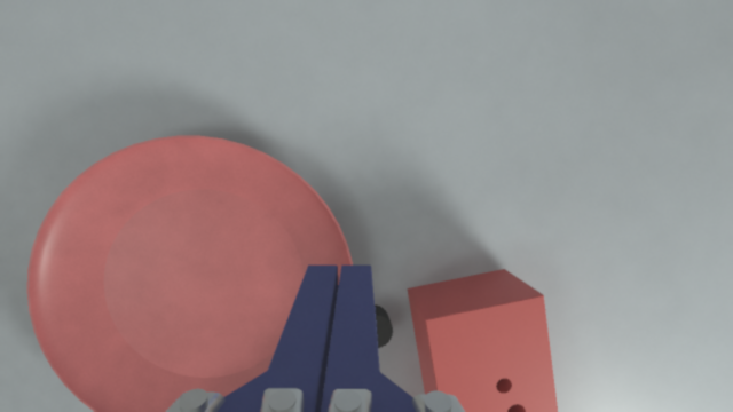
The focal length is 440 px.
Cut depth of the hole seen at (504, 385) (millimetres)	11
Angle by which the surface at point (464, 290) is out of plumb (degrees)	0
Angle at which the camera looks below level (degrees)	81
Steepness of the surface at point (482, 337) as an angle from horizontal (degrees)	0
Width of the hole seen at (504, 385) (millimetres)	9
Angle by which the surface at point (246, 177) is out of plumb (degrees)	65
